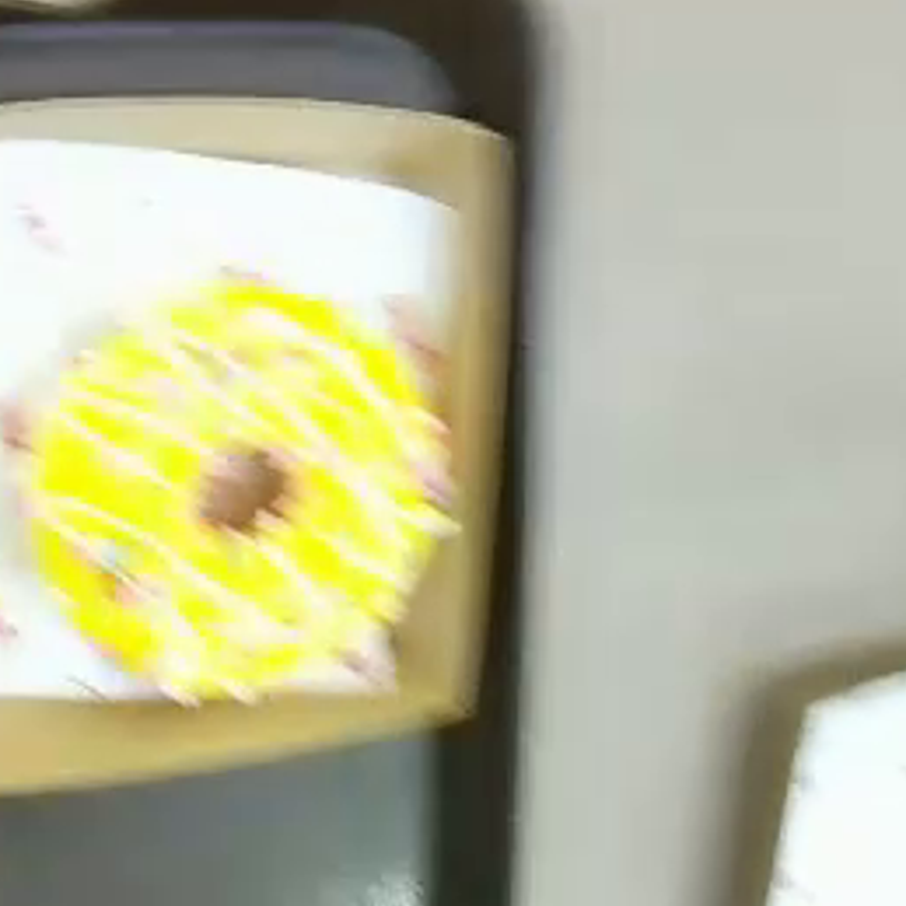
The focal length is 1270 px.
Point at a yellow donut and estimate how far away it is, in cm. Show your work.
Position in the image: (236, 459)
Edge pixels: (53, 586), (423, 395)
Size in pixels = sqrt((423 - 53)**2 + (586 - 395)**2) = 416 px
True size ~ 9.3 cm
Distance = focal length * true size / size in pixels = 1270 * 9.3 / 416 = 28.4 cm
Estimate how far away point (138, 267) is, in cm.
27.9
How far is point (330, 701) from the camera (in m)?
0.31
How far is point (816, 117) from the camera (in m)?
0.35
